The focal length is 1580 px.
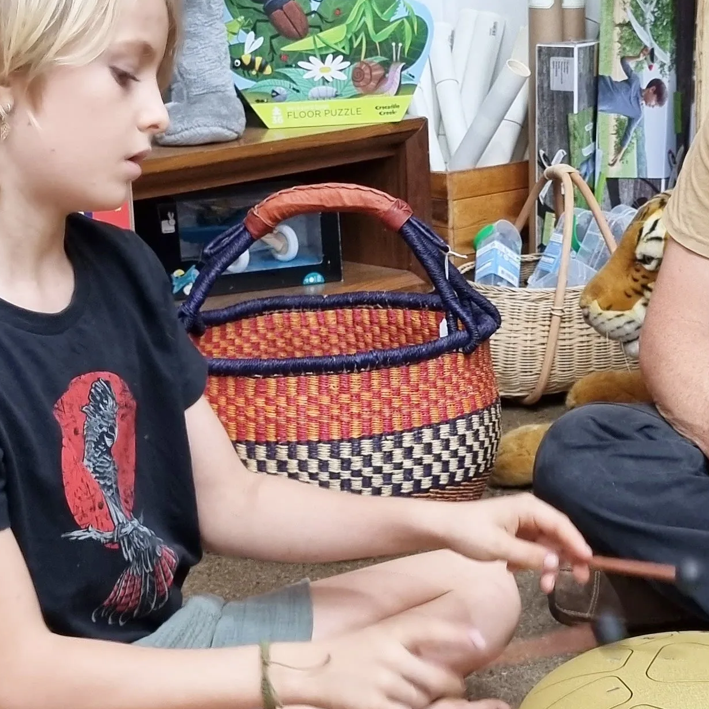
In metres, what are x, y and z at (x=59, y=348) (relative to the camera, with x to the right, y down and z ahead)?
(-0.21, 0.00, 1.18)

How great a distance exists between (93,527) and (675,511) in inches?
24.4

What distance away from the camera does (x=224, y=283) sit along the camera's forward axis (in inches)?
108

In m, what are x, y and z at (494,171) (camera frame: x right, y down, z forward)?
(0.27, -0.35, 3.01)

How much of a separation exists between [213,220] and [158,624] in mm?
1521

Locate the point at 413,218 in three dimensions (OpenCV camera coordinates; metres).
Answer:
(0.08, -0.17, 2.03)

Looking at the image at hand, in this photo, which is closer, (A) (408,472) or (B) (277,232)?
(A) (408,472)

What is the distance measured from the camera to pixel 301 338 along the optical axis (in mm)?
2181

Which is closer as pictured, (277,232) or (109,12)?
(109,12)

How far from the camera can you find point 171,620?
4.30 feet

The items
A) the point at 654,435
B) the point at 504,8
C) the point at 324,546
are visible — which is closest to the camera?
the point at 324,546

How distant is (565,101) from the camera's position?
2905 millimetres

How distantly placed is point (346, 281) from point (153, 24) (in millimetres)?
1703

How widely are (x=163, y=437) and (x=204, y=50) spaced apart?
4.38ft

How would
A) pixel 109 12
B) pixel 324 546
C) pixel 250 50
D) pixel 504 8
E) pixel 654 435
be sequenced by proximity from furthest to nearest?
pixel 504 8 > pixel 250 50 > pixel 654 435 > pixel 324 546 > pixel 109 12

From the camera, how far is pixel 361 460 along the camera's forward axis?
1.90 m

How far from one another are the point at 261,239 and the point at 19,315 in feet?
4.87

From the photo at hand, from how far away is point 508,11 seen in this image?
10.7 feet

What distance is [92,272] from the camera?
1.25 meters

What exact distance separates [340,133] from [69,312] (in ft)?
4.97

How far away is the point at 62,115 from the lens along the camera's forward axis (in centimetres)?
112

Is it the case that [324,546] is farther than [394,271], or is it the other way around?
[394,271]

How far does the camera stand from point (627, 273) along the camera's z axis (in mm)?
2240
